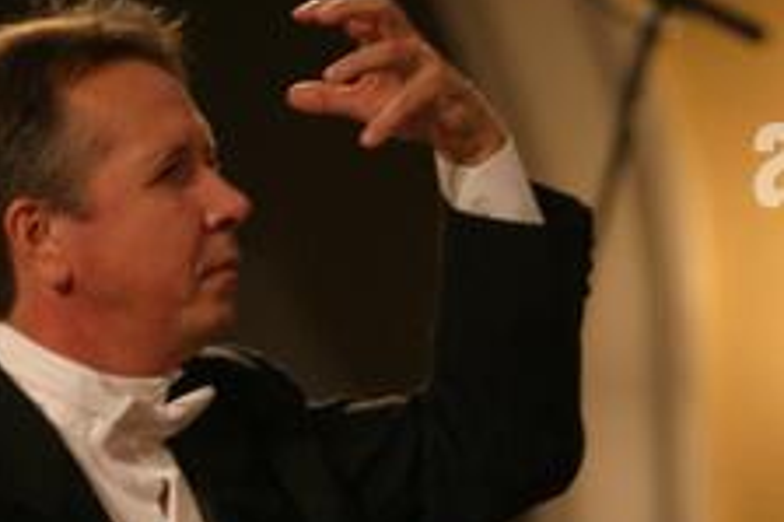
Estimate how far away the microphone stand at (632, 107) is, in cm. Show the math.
Opposite edges: (654, 7), (598, 235)
Physical size: about 30.1 cm
Apparent size = sqrt((654 - 598)^2 + (235 - 7)^2) = 235 px
Focal length: about 6990 px
Depth = focal length * physical size / apparent size = 6990 * 30.1 / 235 = 895.3 cm
